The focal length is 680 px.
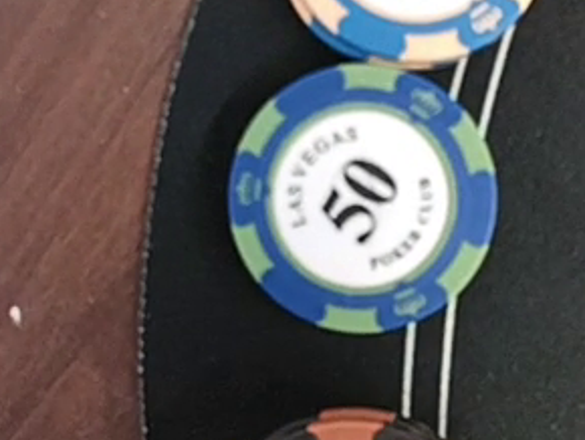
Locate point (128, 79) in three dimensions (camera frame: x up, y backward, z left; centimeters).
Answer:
(2.5, -11.9, 3.0)

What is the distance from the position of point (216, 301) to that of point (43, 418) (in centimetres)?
4.6

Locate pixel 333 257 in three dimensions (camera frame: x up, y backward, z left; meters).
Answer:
(-0.005, -0.100, -0.006)

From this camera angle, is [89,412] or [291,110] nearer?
[291,110]

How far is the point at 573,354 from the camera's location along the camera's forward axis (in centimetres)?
10.2

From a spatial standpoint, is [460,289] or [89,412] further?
[89,412]

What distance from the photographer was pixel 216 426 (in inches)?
4.50

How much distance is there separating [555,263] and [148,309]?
0.069m

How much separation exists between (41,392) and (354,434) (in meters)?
0.068

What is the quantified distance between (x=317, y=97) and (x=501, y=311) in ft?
0.147

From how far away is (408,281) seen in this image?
9.8 cm

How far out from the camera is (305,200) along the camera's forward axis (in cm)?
10.0

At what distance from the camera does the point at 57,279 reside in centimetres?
12.3

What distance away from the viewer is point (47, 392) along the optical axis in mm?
125

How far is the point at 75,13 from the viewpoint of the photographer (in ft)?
0.398

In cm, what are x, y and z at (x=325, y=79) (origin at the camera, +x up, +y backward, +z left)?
(2.1, -9.9, -0.5)

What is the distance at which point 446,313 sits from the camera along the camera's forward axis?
0.349 ft

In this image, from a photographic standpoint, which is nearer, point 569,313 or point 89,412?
point 569,313

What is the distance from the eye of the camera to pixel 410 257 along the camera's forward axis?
0.098 metres

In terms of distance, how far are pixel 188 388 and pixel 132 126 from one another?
0.047 meters

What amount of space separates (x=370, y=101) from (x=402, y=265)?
0.080ft
